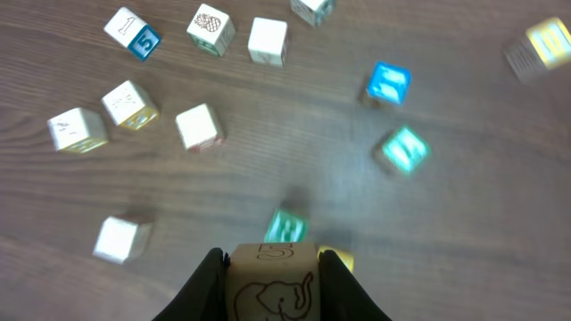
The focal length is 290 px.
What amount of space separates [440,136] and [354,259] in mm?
137

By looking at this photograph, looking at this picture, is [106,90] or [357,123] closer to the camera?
[357,123]

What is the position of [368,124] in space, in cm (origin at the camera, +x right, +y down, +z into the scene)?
(8.0, -3.3, 27.1)

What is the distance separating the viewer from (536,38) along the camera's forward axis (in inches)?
9.27

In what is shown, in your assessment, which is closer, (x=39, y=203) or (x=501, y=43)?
(x=501, y=43)

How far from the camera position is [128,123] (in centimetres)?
26.7

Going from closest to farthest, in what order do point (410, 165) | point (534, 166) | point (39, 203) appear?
point (410, 165) < point (534, 166) < point (39, 203)

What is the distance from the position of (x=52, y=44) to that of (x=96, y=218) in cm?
19.3

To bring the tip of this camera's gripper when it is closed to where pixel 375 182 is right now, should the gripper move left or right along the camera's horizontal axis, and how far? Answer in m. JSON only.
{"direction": "right", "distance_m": 0.085}

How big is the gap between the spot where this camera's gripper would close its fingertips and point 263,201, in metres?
0.178

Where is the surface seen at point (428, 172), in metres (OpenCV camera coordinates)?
(0.133, 0.012, 0.263)

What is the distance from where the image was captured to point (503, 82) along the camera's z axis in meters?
0.265

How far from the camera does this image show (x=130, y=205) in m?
0.282

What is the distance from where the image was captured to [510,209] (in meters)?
0.255

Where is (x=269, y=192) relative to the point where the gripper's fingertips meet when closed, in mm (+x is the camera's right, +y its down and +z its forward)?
(-12, -4, 178)

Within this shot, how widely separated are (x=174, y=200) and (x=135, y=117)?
0.085 metres

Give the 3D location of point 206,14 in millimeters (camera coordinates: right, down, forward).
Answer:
(-70, -132, 263)

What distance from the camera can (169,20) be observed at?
29.8 cm

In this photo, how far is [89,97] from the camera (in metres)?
0.296

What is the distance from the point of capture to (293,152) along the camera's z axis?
275 mm

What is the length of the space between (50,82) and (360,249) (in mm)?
357

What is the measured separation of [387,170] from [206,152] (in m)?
0.172

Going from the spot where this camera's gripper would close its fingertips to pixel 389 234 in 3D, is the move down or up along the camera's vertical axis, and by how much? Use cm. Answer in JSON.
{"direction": "down", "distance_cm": 3.3}

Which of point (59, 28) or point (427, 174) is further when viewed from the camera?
point (59, 28)

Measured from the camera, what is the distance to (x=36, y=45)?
30.7 cm

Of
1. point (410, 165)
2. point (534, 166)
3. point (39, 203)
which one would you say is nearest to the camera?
point (410, 165)

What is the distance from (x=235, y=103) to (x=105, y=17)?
172 mm
